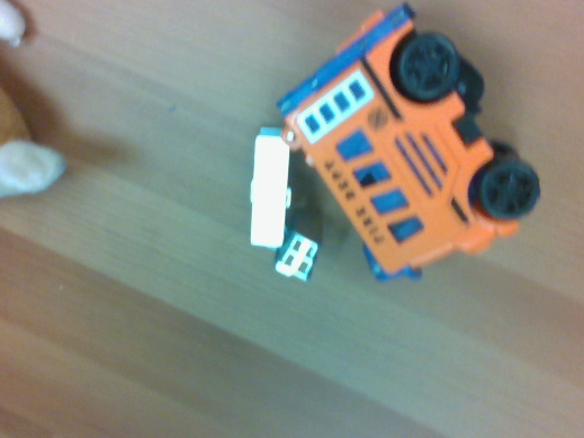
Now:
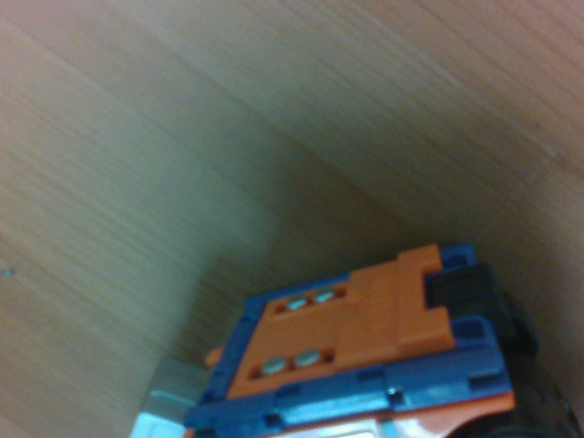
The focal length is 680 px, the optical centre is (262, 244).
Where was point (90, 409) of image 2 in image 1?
[233, 180]
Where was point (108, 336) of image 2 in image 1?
[234, 129]
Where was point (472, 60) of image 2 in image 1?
out of view
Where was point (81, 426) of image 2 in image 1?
[229, 193]
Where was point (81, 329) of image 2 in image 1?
[218, 129]
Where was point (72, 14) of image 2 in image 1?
out of view
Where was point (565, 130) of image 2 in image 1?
out of view
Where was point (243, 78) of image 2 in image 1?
out of view
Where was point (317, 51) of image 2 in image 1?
out of view
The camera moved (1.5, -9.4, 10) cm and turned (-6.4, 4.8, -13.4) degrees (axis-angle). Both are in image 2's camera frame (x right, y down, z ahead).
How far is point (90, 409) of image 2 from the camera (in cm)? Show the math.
In image 1: (233, 180)
Lens distortion: small
Without the rotation = (233, 180) rotated by (6.4, -4.8, 13.4) degrees = (200, 90)
Parallax in y = 90 − 409 = -319 px
Pixels from centre = 90 − 244 = -154 px
Depth = (focal length × move down − pixels from centre × move ahead) / parallax = (680 × (-9.4) − (-154) × 10) / (-319) = (-6392 − (-1540)) / (-319) = -4852 / (-319) = 15.2 cm
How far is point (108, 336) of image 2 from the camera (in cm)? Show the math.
In image 1: (234, 129)
Lens distortion: small
Without the rotation = (234, 129) rotated by (6.4, -4.8, 13.4) degrees = (213, 39)
Parallax in y = 39 − 336 = -297 px
Pixels from centre = 39 − 244 = -205 px
Depth = (focal length × move down − pixels from centre × move ahead) / parallax = (680 × (-9.4) − (-205) × 10) / (-297) = (-6392 − (-2050)) / (-297) = -4342 / (-297) = 14.6 cm
